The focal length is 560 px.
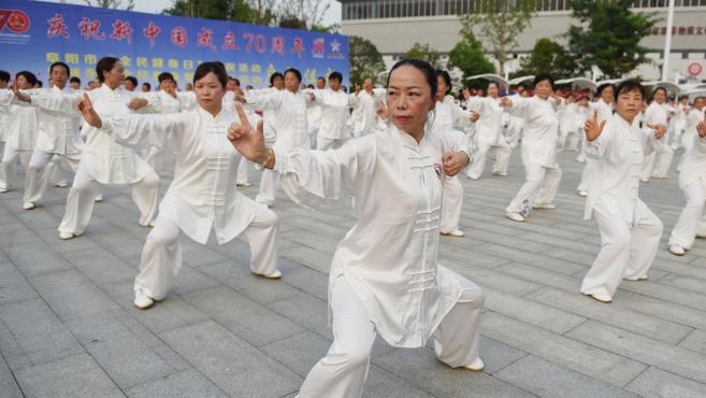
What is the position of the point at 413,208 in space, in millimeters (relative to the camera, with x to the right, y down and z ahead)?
(277, 42, 2572)

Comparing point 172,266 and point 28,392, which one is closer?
point 28,392

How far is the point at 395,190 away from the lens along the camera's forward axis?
257cm

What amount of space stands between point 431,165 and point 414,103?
0.32m

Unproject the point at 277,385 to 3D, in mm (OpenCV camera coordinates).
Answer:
(-395, 978, 2928)

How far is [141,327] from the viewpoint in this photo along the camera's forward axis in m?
3.64

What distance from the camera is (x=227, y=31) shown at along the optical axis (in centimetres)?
1869

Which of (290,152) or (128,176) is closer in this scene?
(290,152)

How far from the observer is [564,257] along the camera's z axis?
555cm

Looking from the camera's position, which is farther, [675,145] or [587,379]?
[675,145]

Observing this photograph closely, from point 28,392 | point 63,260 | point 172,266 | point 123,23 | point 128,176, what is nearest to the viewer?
point 28,392

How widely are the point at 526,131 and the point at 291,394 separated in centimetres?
594

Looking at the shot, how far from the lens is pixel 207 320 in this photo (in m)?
3.80

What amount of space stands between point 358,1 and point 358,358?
54.5m

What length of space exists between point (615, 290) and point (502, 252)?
4.66 ft

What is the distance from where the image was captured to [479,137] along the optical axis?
35.2ft

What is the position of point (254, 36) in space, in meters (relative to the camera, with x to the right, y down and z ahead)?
(-3.42, -5.64, 19.31)

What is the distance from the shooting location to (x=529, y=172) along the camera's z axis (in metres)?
7.49

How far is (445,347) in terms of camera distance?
311 cm

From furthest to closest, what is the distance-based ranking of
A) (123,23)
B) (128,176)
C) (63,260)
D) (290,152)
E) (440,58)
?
(440,58) → (123,23) → (128,176) → (63,260) → (290,152)

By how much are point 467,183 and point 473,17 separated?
104 ft

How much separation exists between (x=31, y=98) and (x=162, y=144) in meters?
3.04

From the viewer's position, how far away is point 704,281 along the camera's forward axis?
4938 millimetres
